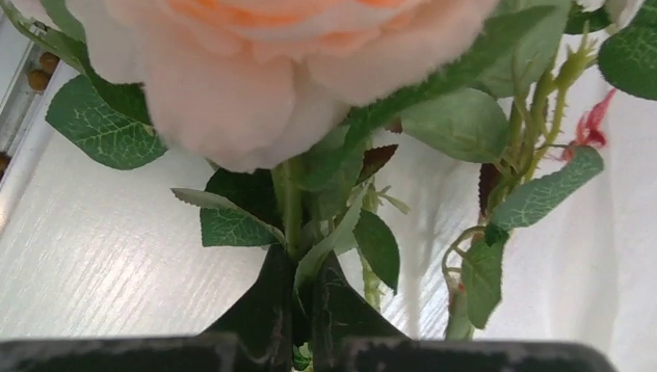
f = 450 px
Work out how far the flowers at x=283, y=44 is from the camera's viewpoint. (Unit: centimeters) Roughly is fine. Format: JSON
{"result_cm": 7}
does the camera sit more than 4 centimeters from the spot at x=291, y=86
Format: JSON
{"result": true}
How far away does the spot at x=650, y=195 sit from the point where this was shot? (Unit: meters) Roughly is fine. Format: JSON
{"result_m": 0.22}
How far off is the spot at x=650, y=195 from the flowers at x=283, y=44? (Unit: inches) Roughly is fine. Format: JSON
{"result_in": 9}
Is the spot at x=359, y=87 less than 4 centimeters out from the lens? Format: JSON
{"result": false}
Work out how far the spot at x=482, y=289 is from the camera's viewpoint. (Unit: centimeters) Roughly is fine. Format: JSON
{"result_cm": 15}
